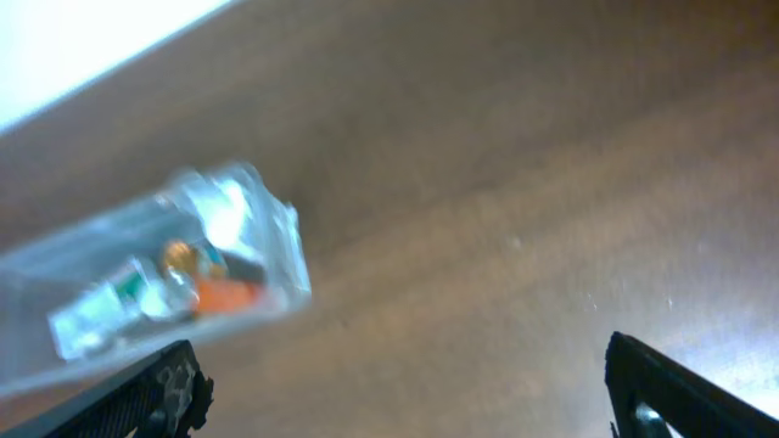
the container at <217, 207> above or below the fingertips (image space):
above
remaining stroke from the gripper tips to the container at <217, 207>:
22.7 centimeters
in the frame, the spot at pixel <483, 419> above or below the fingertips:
below
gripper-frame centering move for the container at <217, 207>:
14.1 centimeters to the left, 5.6 centimeters down
